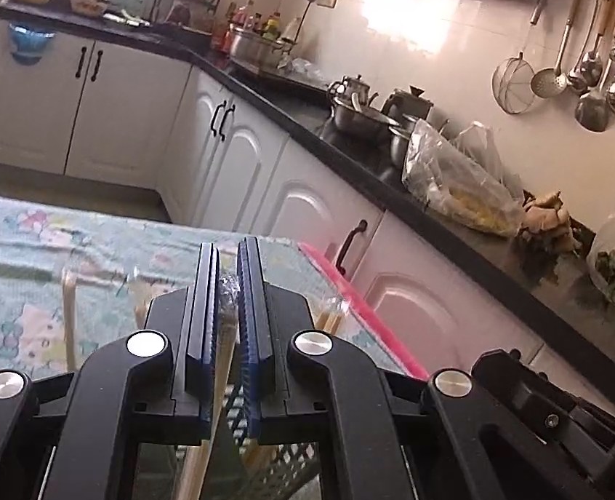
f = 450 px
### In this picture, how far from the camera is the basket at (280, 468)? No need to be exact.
28 centimeters

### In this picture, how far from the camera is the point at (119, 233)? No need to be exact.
62 centimeters

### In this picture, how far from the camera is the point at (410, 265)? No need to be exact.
76 centimeters

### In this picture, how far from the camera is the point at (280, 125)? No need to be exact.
108 centimeters

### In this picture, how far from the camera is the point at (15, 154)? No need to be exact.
147 centimeters

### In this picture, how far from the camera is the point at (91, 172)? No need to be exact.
168 centimeters

